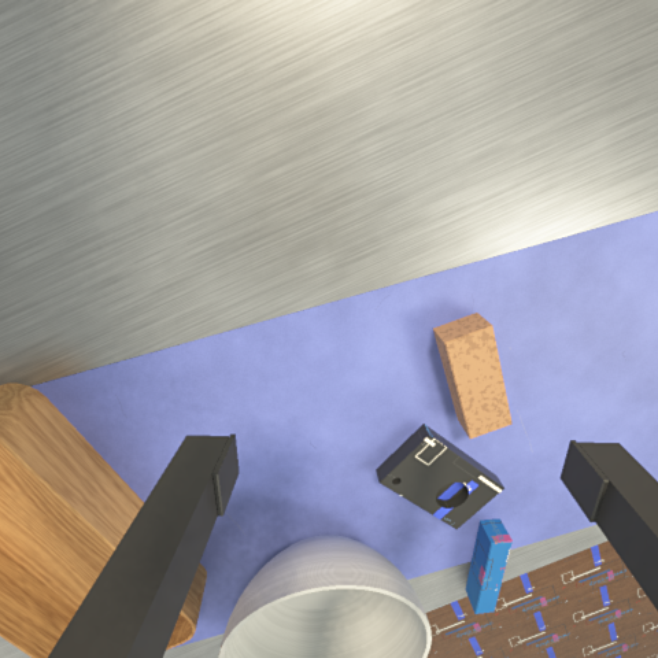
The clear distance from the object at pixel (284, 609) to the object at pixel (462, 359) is 0.101 meters.
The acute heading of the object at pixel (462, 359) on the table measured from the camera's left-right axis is 70 degrees.
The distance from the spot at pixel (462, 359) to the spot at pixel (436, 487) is 0.104 meters.
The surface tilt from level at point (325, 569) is 80 degrees.
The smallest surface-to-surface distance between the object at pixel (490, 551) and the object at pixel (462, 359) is 0.101 meters.
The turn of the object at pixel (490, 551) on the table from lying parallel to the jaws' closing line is 90 degrees.
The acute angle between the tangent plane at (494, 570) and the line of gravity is 89 degrees.
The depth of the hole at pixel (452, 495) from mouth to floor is 0.008 meters.
